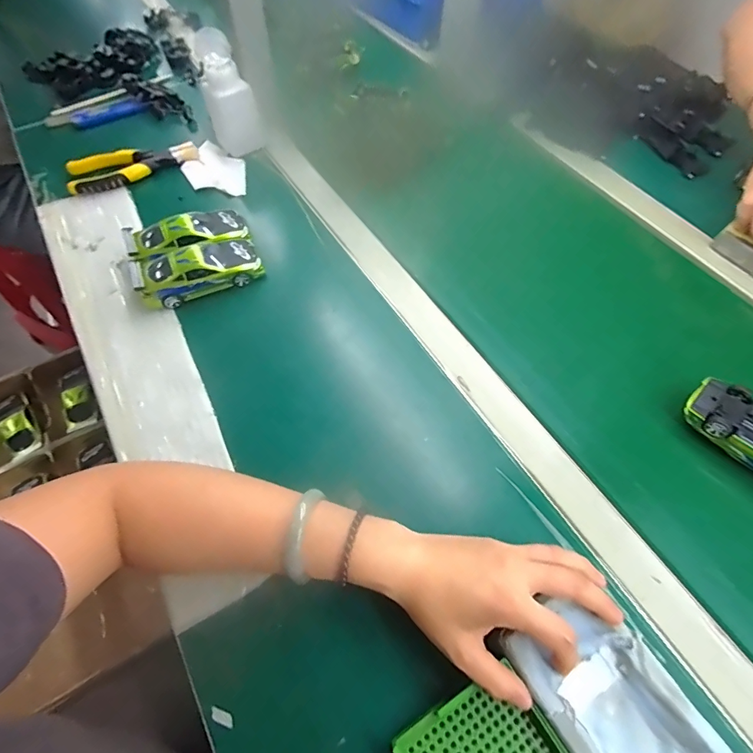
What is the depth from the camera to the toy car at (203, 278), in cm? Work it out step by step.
Opposite edges: (134, 289), (260, 257)
Actual size across the line of sight ≈ 14.1 cm
Size in the image = √((260 − 134)² + (289 − 257)²) = 130 px
Focal length ≈ 430 px
Depth = focal length × actual size / size in the image = 430 × 14.1 / 130 = 46.6 cm
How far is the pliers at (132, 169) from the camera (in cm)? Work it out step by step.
Opposite edges: (66, 183), (199, 157)
Actual size across the line of sight ≈ 18.2 cm
Size in the image = √((199 − 66)² + (183 − 157)²) = 136 px
Depth = focal length × actual size / size in the image = 430 × 18.2 / 136 = 57.5 cm
